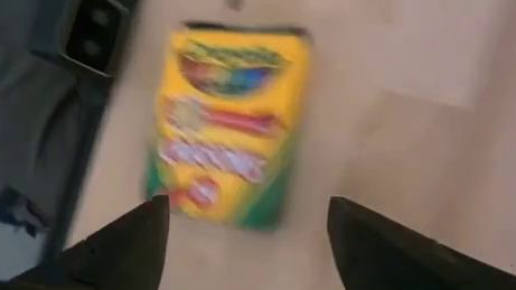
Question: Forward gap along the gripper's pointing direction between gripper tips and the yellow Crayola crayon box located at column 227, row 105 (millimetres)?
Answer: 83 mm

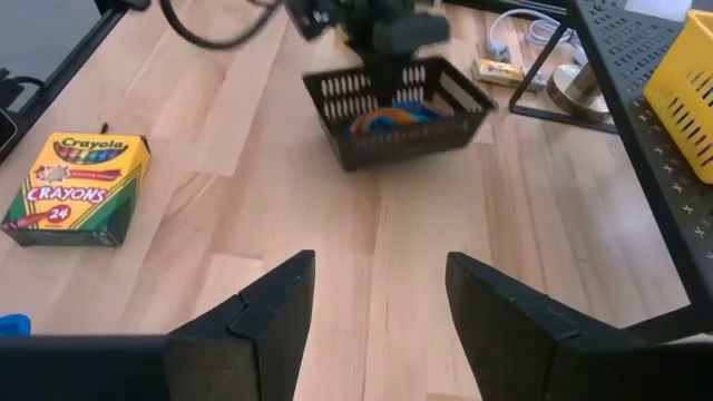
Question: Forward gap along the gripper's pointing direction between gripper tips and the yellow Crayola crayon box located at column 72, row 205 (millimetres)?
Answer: 159 mm

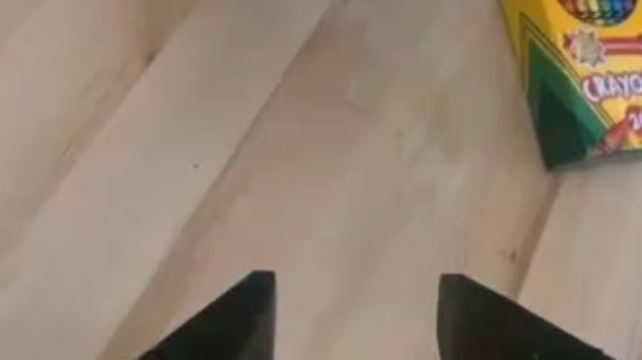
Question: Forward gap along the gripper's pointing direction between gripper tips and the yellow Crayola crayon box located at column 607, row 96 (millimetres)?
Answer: 189 mm

